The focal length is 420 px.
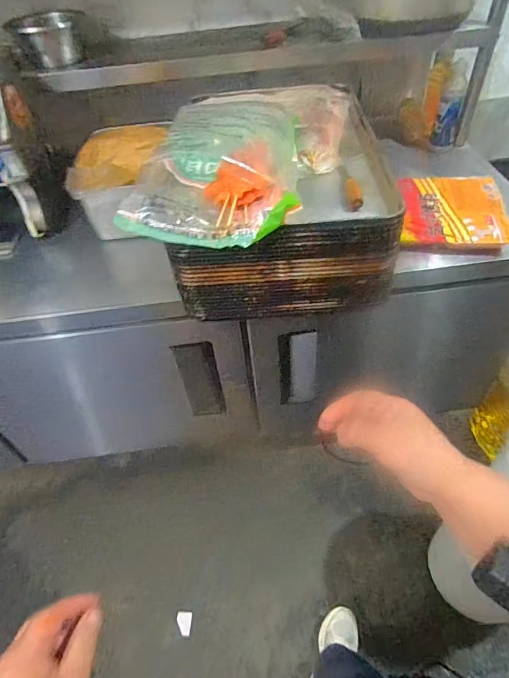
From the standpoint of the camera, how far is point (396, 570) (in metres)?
1.184

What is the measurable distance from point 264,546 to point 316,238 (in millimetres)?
987

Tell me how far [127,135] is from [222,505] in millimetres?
1136

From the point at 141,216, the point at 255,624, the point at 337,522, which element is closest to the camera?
the point at 141,216

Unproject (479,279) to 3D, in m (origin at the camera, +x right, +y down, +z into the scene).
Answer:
(0.623, -0.165, 1.155)

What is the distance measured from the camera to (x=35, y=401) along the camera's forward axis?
1330 mm

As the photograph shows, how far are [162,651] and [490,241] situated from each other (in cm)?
132.6

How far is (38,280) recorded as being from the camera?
3.949ft

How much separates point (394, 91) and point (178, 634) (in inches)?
69.78

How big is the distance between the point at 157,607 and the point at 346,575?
0.554 m

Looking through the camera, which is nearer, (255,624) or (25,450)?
(255,624)

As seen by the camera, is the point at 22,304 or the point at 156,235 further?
the point at 22,304

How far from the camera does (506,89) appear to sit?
4.475ft

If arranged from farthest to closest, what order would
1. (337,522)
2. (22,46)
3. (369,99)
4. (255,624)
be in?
(369,99), (337,522), (255,624), (22,46)

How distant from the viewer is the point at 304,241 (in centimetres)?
68.7

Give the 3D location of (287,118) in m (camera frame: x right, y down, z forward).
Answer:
(0.060, -0.404, 0.769)

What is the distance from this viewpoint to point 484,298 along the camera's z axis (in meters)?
1.183

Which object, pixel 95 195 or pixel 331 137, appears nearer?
pixel 331 137

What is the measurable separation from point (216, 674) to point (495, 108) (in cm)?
192.4

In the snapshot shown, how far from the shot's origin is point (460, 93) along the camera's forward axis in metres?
1.114

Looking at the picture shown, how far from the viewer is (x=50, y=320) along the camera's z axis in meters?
1.331

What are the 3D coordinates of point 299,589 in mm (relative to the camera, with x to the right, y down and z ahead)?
(130, 720, 1199)

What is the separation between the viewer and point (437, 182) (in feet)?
3.393
